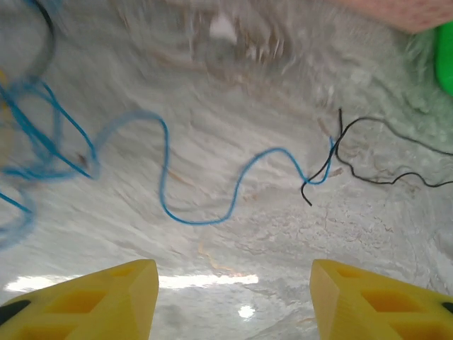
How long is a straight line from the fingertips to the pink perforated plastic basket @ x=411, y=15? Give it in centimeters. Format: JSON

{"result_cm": 26.0}

